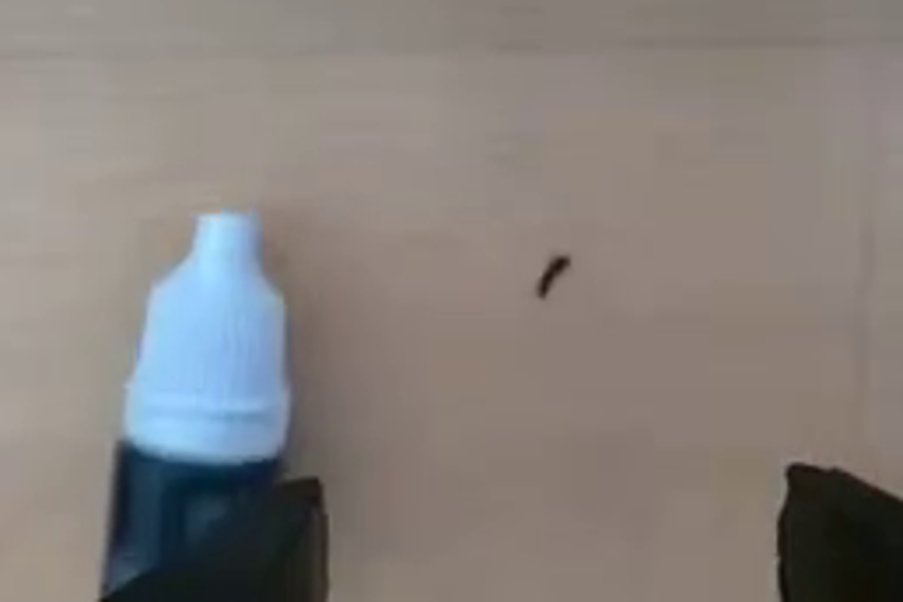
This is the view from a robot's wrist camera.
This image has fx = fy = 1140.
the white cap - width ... 15 millimetres.
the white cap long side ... 27 millimetres.
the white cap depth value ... 119 millimetres.
